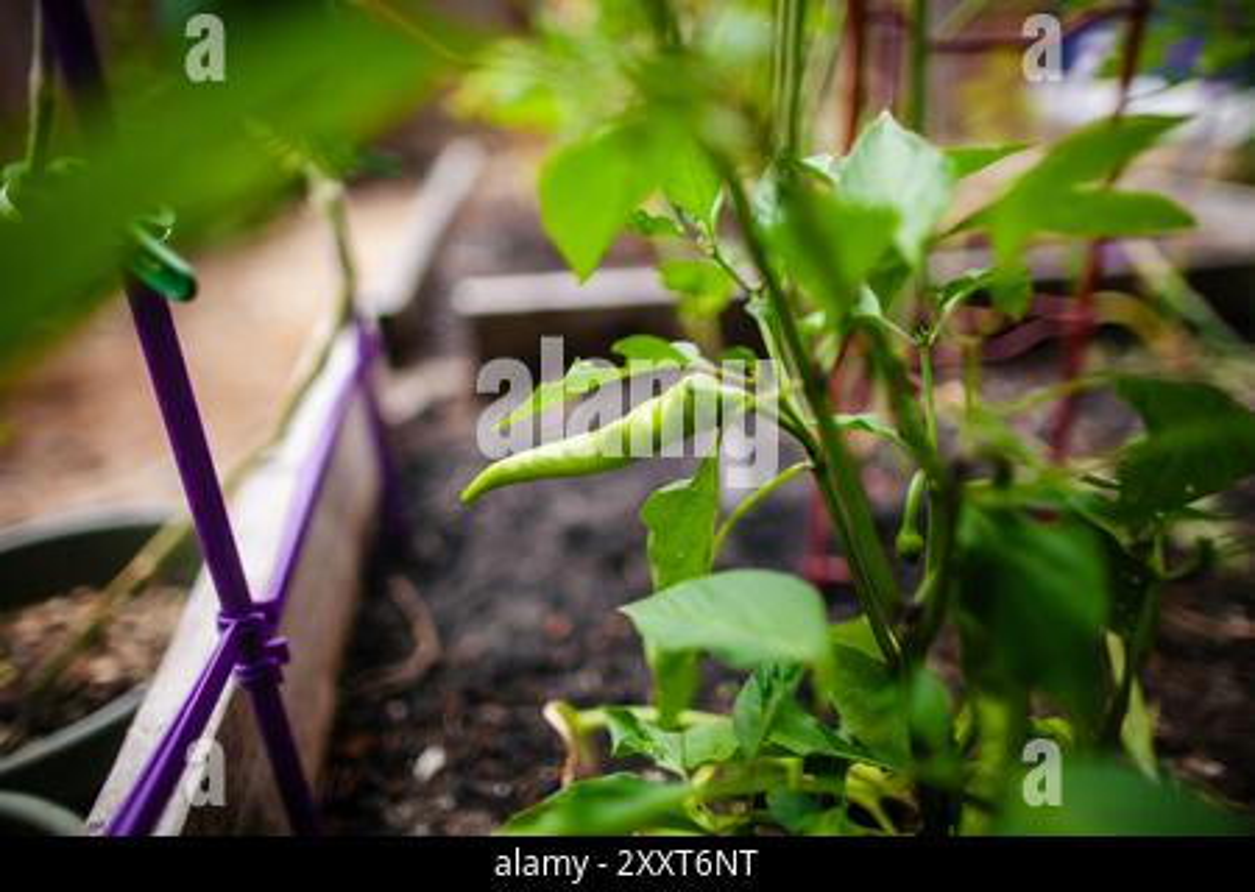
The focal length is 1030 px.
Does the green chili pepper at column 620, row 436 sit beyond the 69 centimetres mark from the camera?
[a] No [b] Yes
a

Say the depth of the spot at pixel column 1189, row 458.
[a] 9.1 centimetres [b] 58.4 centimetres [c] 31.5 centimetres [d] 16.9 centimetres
c

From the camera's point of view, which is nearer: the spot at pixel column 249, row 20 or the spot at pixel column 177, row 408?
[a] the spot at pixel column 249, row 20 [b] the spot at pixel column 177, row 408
a

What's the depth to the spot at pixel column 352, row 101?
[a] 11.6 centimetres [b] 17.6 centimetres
b

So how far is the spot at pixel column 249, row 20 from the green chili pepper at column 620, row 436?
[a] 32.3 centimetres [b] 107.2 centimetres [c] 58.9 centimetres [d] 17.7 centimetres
d

